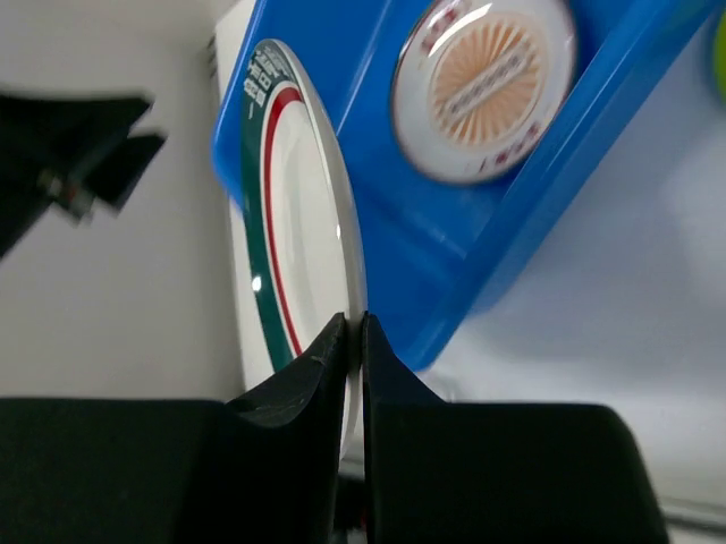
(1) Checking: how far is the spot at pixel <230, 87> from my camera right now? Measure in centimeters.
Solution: 48.5 centimeters from the camera.
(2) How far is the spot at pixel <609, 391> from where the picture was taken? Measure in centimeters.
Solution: 36.4 centimeters or so.
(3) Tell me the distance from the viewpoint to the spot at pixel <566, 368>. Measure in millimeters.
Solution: About 388 millimeters.
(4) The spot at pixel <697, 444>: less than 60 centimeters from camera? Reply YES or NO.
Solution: YES
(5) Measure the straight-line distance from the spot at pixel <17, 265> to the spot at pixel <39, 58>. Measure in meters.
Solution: Straight line: 0.318 meters.
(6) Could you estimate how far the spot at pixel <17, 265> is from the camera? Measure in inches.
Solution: It's 23.8 inches away.
